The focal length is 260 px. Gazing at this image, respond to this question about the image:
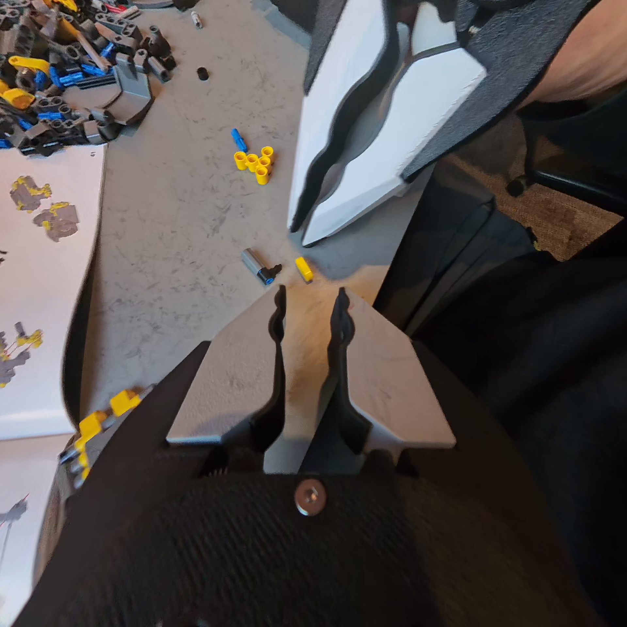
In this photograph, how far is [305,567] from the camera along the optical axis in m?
0.042

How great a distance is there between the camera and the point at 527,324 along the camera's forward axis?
151 mm

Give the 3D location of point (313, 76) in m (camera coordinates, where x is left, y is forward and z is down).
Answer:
(0.000, 0.121, -0.109)

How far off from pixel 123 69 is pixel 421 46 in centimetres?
18.9

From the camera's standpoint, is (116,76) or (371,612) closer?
(371,612)

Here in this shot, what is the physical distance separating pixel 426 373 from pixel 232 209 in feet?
0.495

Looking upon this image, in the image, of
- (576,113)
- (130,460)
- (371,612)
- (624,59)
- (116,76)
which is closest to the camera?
(371,612)

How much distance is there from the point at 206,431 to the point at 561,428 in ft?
0.480

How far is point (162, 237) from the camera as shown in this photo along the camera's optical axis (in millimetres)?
163

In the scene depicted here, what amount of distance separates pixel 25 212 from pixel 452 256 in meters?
0.327

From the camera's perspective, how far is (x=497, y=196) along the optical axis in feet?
3.174

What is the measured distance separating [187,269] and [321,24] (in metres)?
0.134

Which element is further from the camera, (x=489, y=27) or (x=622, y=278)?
(x=622, y=278)

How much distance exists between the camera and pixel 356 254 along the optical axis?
16.6 cm

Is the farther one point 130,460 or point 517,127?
point 517,127

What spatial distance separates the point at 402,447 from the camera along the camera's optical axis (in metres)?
0.062

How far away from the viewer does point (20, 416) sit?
0.128m

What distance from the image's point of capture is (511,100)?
0.290 feet

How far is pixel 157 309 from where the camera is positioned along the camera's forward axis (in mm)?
153

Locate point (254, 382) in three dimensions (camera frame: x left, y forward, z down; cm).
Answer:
(1.7, 7.8, 2.1)

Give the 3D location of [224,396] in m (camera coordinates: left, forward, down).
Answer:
(0.025, 0.074, 0.023)

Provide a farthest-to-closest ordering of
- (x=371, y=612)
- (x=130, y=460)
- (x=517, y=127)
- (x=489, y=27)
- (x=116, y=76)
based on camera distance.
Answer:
(x=517, y=127)
(x=116, y=76)
(x=489, y=27)
(x=130, y=460)
(x=371, y=612)

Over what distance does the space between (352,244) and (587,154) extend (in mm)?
185

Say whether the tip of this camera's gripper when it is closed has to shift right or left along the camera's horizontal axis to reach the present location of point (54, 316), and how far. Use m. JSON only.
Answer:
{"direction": "left", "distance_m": 0.135}

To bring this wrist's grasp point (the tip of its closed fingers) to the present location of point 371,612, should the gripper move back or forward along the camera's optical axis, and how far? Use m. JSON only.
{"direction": "back", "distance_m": 0.115}

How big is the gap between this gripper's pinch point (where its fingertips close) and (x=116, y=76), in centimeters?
20.1

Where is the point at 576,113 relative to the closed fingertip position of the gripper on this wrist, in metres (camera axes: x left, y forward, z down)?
(-0.154, 0.001, -0.102)
